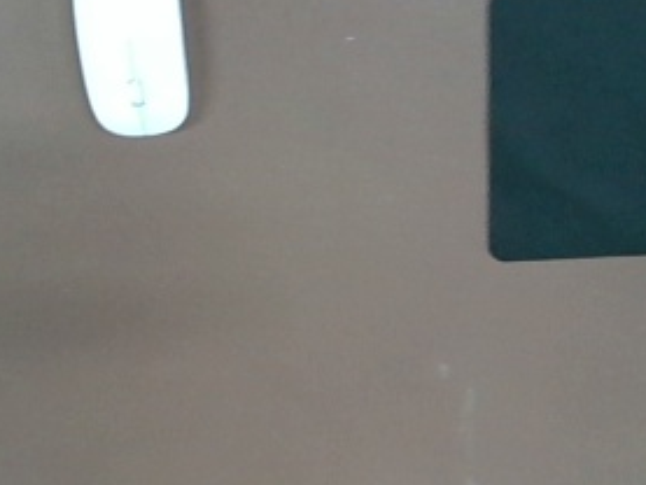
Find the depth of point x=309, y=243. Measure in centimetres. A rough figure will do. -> ~55 centimetres
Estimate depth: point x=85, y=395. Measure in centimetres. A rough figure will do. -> ~58 centimetres
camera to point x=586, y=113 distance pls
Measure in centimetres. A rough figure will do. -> ~53 centimetres
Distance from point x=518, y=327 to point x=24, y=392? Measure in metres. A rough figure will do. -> ~0.32 metres
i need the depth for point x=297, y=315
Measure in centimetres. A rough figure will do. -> ~57 centimetres
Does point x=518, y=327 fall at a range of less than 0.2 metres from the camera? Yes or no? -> No
